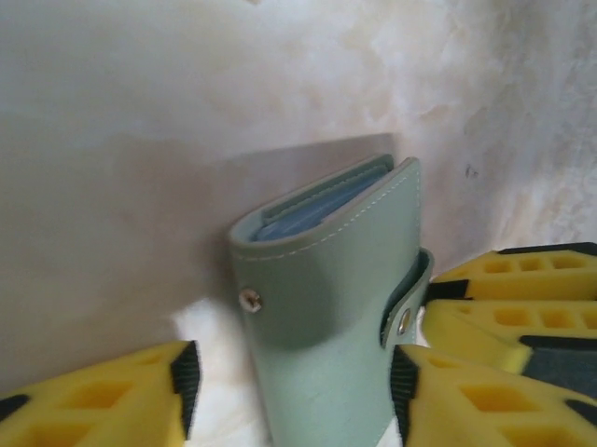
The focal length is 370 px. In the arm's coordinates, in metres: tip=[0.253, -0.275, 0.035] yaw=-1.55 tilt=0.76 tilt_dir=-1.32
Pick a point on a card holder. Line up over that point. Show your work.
Card holder: pixel (326, 308)
Where the gripper would land: (284, 352)
Offset right in the picture ≈ 0.010 m
Offset up in the picture ≈ 0.012 m
Picture right, in the arm's axes = (cos(yaw), sin(yaw)) = (cos(-1.55), sin(-1.55)) = (0.021, -1.000)
Picture up, in the arm's axes = (-sin(yaw), cos(yaw)) = (1.000, 0.021)
Move = offset right · picture right + offset up · picture up = 0.010 · (0.021, -1.000) + 0.012 · (1.000, 0.021) = (0.012, -0.010) m
Target = tip + move = (0.253, -0.275) + (0.012, -0.010) = (0.265, -0.285) m
Length of the move = √(0.012² + (-0.010)²) = 0.016 m
Lined up before the move (within 0.02 m)? 0.016 < 0.02, so yes
